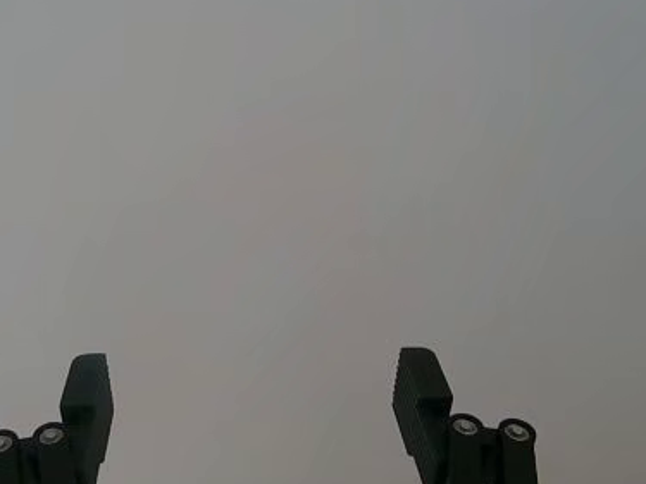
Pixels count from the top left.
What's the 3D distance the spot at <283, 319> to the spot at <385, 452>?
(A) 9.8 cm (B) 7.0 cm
A
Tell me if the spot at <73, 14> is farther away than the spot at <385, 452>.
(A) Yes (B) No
B
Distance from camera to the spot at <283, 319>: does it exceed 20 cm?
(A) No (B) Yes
B
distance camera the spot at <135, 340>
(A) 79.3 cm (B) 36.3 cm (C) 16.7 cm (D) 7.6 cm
B
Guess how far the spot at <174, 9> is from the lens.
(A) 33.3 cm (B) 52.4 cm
A
